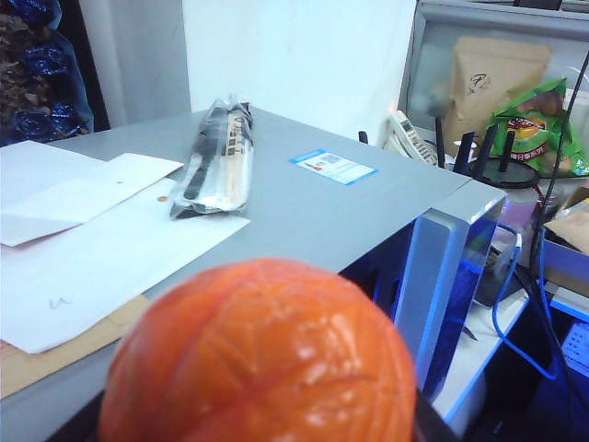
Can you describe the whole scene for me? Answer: A round, shiny orange object fills the foreground in front of a grey surface with white papers, a clear plastic-wrapped packet and a small blue-and-white card on it. Behind it on the right are a brown paper bag, a green snack packet, a black router-like device with antennas and some cables. Dark blue wrapped flowers are partly visible at the upper left.
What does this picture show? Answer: It shows a close-up of a round orange object in front of a grey desk-like surface with papers and a wrapped packet, in a cluttered indoor space.
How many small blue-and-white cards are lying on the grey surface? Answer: There is one blue-and-white card.
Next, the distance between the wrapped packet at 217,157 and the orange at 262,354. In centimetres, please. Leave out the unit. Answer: 27.1
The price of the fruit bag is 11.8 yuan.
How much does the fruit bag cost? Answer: 11.8 yuan
